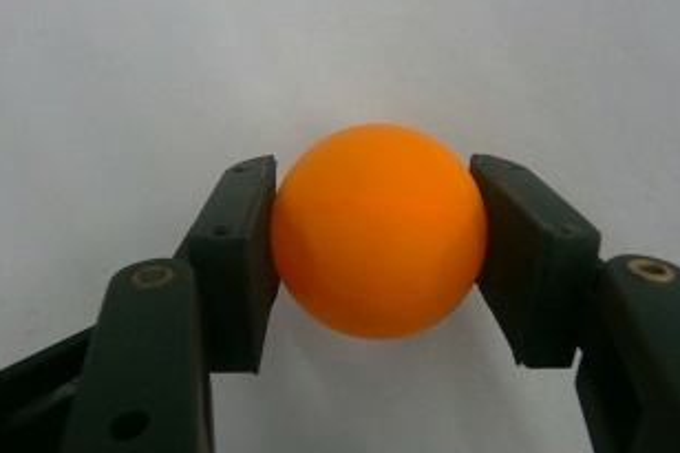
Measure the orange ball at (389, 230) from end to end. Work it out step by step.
Real span: about 4.2 cm
Edges: (272, 230), (486, 230)
Span in pixels = 486 - 272 = 214 px
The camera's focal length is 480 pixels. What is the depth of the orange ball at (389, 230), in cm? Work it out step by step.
Distance from the camera = focal length * real span / span in pixels = 480 * 4.2 / 214 = 9.4 cm
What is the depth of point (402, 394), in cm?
12.3
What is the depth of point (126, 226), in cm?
12.3
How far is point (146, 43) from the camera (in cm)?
12.3
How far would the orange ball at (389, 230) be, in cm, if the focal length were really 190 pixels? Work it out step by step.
Distance from the camera = focal length * real span / span in pixels = 190 * 4.2 / 214 = 3.7 cm
